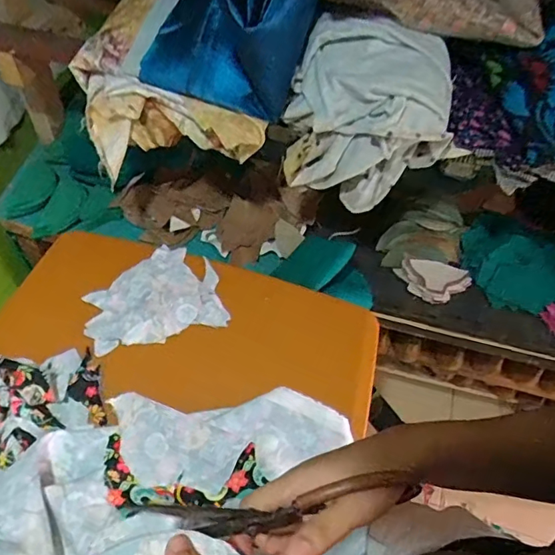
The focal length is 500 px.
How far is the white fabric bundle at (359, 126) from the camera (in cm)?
61.9
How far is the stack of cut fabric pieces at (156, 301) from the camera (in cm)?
66.9
